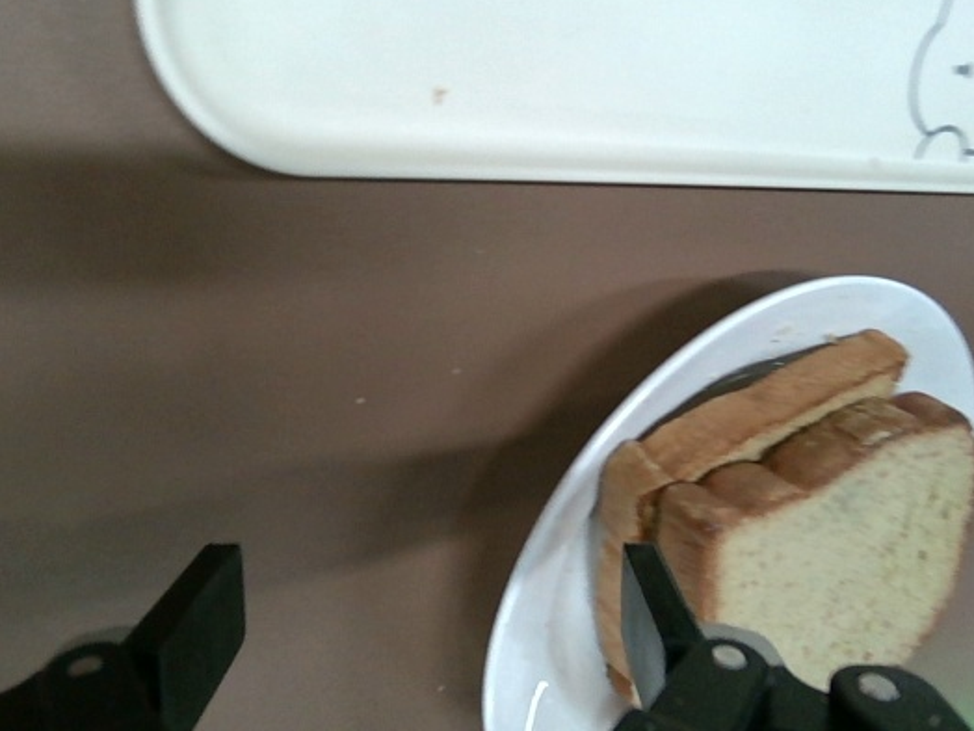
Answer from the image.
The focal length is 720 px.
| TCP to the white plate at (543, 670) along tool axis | 7 cm. |
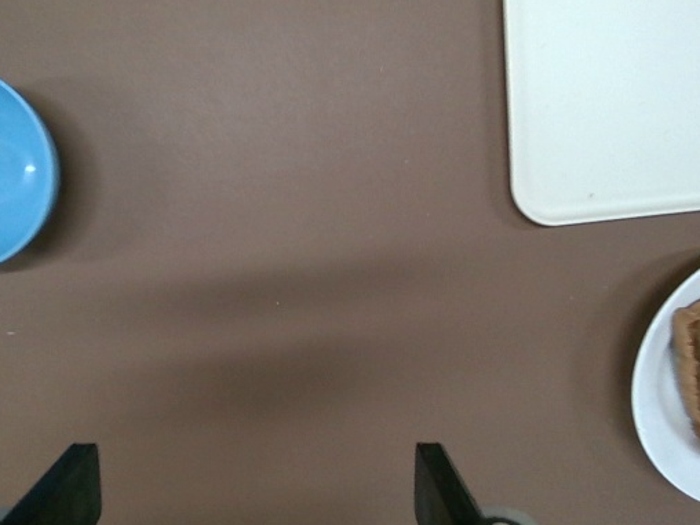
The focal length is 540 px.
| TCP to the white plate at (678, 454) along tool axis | 26 cm. |
